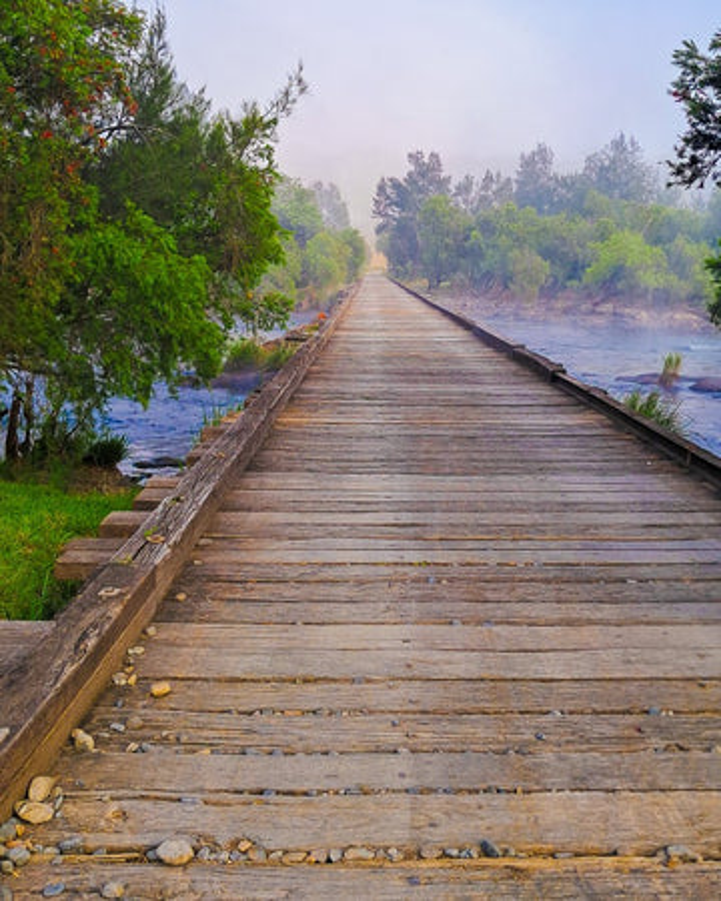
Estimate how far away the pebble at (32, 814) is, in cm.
175.0
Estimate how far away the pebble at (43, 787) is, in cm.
183.2
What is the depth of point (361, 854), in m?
1.671
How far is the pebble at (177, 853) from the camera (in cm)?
164.1
